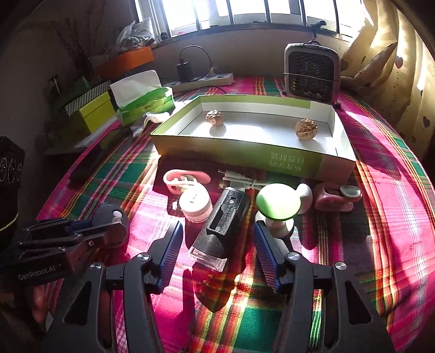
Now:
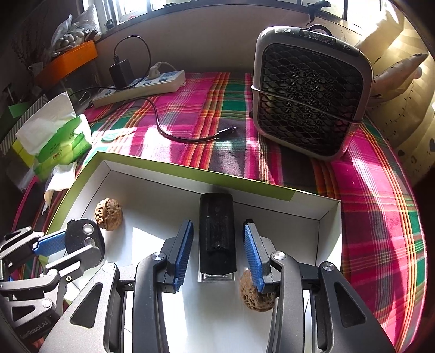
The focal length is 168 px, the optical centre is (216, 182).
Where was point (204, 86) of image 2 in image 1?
[249, 82]
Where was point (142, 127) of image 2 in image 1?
hidden
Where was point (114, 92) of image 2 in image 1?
[179, 83]
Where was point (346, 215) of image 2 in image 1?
[344, 126]
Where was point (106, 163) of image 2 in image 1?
[201, 105]
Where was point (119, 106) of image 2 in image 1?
[186, 92]
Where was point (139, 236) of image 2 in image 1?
[235, 127]
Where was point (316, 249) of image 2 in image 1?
[330, 131]
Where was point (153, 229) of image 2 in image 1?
[244, 124]
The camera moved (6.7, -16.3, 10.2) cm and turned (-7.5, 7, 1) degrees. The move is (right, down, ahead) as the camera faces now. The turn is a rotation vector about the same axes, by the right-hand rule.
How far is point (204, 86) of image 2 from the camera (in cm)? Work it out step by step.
In image 1: (249, 82)
Lens distortion: too large to triangulate
Depth ≈ 29.9 cm
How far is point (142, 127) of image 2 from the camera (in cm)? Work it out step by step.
In image 1: hidden, so can't triangulate
Depth ≈ 22.7 cm
